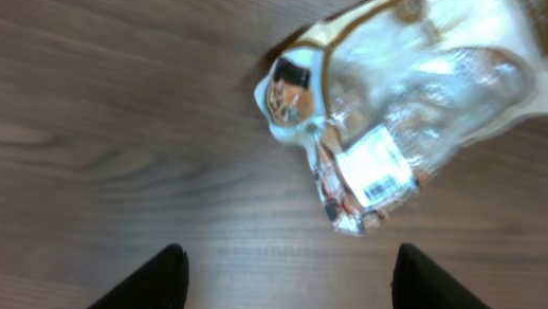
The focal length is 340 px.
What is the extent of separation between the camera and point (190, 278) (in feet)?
0.266

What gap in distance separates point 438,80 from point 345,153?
74mm

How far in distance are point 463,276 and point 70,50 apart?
33.5 cm

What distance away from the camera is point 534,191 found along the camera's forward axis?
260 mm

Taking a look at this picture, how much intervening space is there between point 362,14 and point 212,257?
0.652 feet

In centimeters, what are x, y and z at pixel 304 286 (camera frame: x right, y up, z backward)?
(2.4, -10.5, -27.7)

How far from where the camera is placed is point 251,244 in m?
0.260

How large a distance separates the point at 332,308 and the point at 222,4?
24.6cm

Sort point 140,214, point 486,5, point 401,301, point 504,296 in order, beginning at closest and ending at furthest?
point 401,301 < point 486,5 < point 140,214 < point 504,296

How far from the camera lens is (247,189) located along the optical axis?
9.64 inches

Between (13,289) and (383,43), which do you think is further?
(13,289)

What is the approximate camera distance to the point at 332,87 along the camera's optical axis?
0.652 feet

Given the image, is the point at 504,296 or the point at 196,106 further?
the point at 504,296

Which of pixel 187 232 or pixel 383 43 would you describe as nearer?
pixel 383 43

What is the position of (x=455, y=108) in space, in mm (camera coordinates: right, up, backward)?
(115, 29, -212)

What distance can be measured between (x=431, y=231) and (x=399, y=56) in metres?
0.142

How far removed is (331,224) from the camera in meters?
0.259

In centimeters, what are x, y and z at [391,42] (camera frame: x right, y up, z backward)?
(7.2, 6.8, -20.4)

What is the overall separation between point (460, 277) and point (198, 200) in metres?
0.224

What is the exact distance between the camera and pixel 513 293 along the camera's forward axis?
0.294 m

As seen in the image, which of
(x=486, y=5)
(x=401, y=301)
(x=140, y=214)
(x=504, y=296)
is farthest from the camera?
(x=504, y=296)

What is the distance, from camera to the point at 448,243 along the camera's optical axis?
272mm

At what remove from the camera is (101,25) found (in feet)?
0.663
